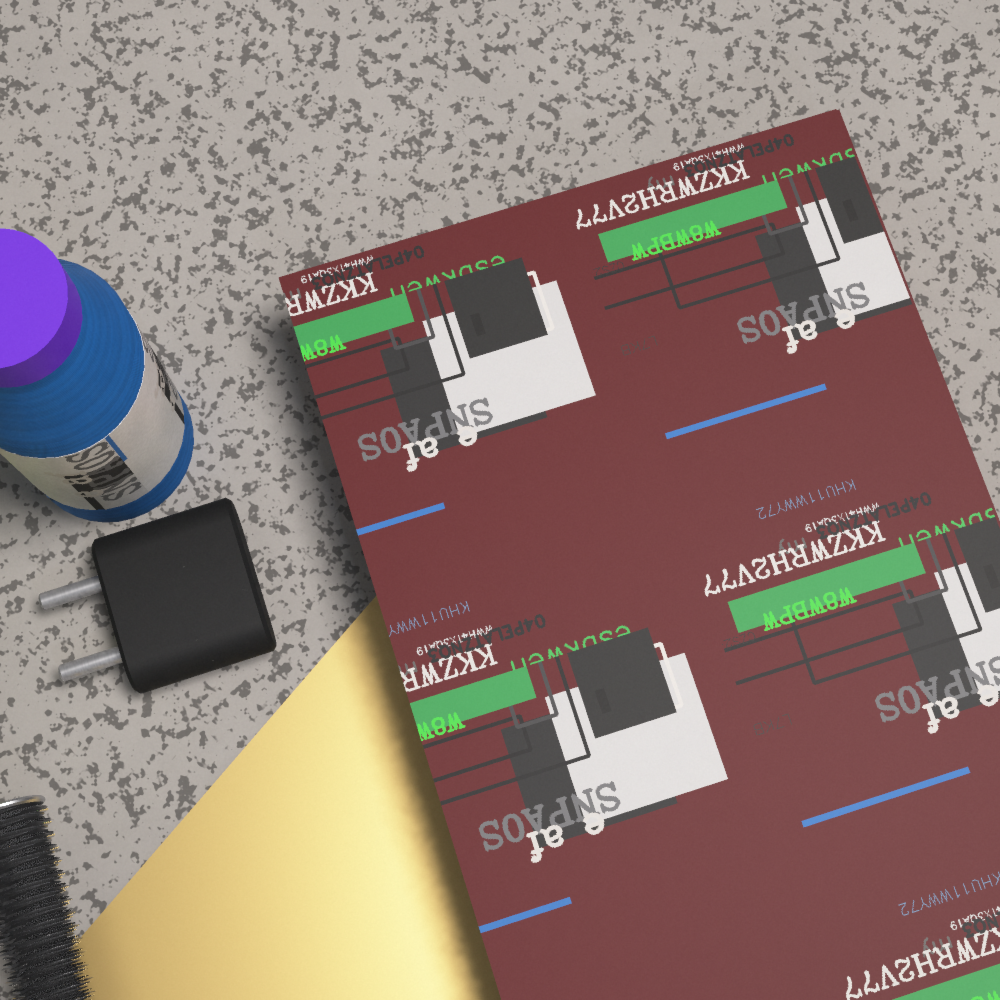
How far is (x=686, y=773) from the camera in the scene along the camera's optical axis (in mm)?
431

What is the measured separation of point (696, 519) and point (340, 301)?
103mm

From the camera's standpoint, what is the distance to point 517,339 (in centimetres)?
45.5

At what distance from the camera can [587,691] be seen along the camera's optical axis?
0.43m

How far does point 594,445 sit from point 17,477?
15.2cm

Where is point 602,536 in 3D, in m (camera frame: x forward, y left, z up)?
(0.444, -0.025, -0.009)

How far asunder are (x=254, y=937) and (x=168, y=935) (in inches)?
0.83

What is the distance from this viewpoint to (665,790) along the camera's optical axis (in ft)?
1.41

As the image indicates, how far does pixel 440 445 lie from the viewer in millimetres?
449

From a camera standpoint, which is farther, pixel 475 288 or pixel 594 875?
pixel 475 288

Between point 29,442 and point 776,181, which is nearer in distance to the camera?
point 29,442

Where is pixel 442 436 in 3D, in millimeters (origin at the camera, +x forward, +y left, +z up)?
(450, 14, 15)

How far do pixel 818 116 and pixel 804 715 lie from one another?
0.496 ft

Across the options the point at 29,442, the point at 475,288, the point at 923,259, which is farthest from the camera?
the point at 923,259

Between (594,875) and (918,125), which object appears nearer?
(594,875)

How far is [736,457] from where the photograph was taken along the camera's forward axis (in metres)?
0.45

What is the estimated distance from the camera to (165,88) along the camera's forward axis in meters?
0.51

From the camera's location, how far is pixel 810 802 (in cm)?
42.9

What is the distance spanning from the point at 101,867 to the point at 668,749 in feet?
0.47

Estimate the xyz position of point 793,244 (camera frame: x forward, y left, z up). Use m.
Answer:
(0.460, -0.073, 0.063)

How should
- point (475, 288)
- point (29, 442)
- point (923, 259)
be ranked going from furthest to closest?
point (923, 259), point (475, 288), point (29, 442)

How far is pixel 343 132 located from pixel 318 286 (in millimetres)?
66

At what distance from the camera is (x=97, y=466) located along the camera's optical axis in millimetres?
429
